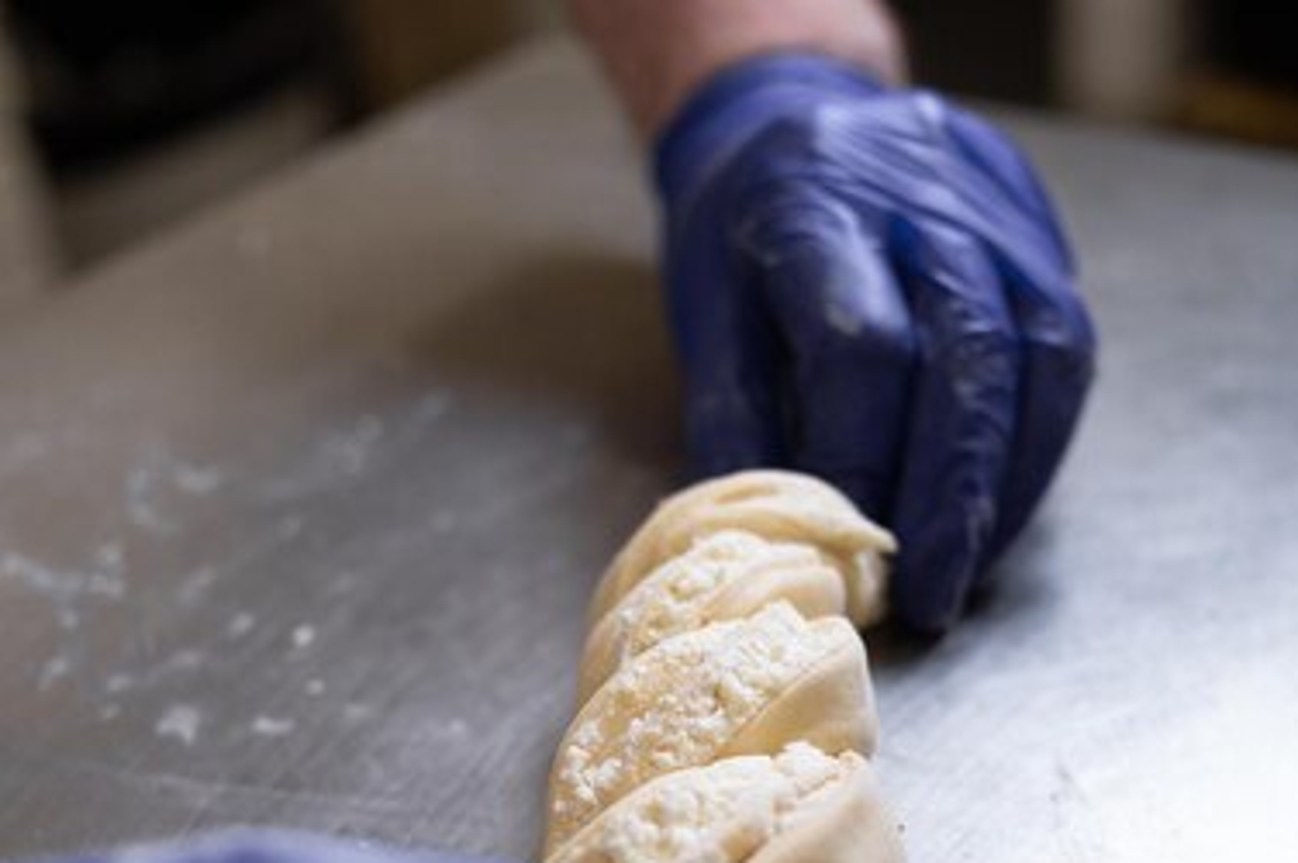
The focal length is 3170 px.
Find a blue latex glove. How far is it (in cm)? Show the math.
Position in the image: (871, 305)
Opposite edges: (740, 63), (1002, 547)
Apparent size = √((1002 - 740)² + (547 - 63)²) = 550 px
Physical size ≈ 13.6 cm
Distance = focal length × physical size / apparent size = 3170 × 13.6 / 550 = 78.4 cm
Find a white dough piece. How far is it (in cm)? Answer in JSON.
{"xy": [743, 761], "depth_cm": 66.2}
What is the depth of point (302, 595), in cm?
80.0
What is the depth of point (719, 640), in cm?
68.9
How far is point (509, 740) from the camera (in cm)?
74.8
